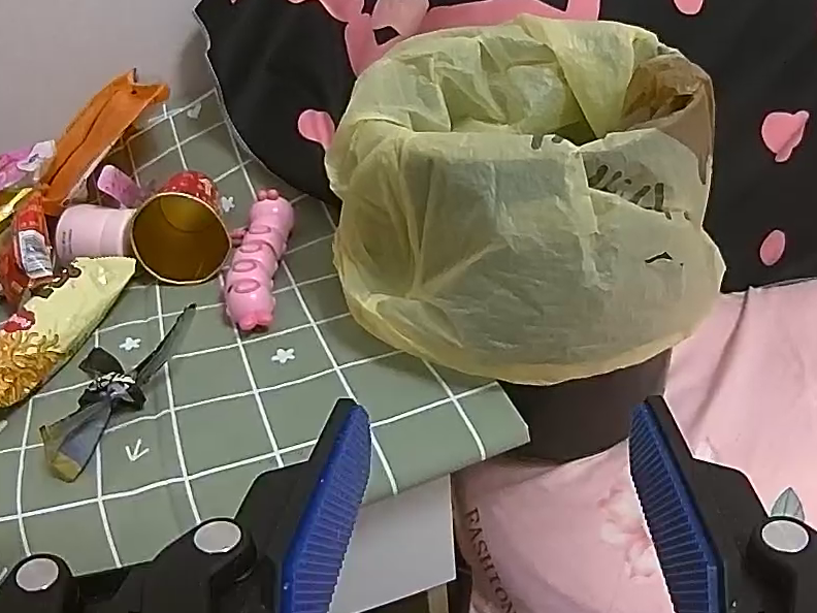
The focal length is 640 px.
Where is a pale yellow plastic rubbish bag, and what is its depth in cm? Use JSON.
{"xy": [518, 174], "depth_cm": 29.9}
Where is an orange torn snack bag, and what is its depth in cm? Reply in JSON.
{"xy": [105, 119], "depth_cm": 43.9}
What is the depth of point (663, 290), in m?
0.336
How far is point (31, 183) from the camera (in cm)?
41.4
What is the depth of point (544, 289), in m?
0.305
